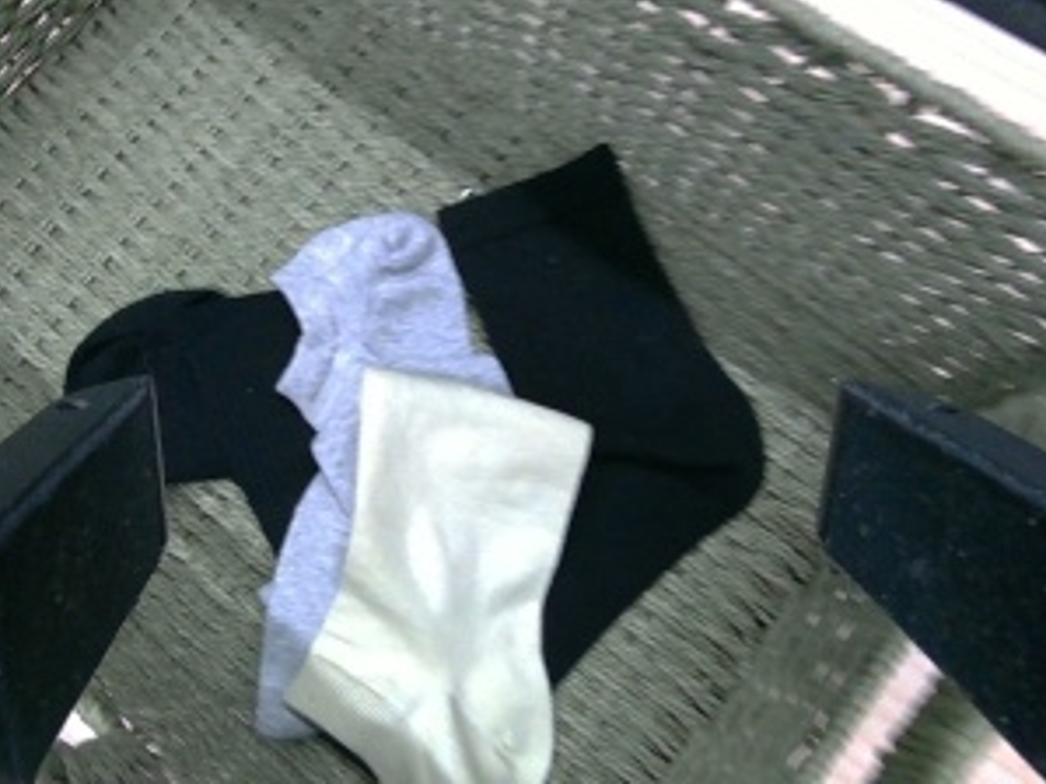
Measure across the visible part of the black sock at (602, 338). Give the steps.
Physical size ≈ 15.5 cm
Opposite edges: (562, 171), (659, 576)
Size in the image = sqrt((659 - 562)^2 + (576 - 171)^2) = 416 px
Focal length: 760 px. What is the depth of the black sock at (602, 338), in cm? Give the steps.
Depth = focal length * physical size / size in the image = 760 * 15.5 / 416 = 28.3 cm
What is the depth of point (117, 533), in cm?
8.4
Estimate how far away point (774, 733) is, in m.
0.21
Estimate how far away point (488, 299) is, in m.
0.29
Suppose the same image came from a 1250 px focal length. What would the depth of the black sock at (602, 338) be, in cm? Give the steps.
Depth = focal length * physical size / size in the image = 1250 * 15.5 / 416 = 46.6 cm
